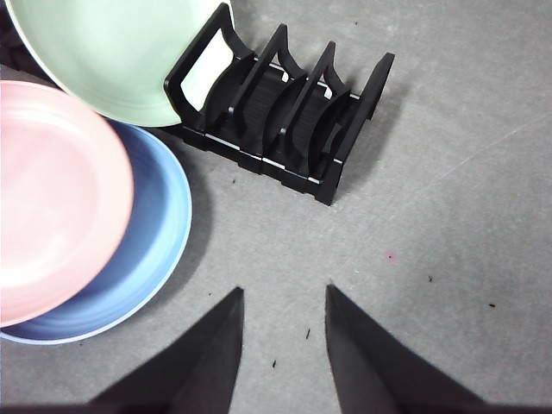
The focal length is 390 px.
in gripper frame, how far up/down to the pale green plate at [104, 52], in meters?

0.074 meters up

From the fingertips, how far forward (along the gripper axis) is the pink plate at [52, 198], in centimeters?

22.8 centimeters

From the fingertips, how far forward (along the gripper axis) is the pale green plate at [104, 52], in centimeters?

26.3 centimeters

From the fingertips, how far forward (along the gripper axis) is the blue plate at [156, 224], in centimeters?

21.3 centimeters

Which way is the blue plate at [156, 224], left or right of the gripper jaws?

Left

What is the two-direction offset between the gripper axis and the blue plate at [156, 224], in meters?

0.113 meters left; 0.069 meters down

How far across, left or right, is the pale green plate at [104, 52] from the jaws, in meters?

0.156 meters left

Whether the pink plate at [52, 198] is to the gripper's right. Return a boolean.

False

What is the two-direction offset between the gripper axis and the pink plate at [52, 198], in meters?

0.209 meters left; 0.050 meters down

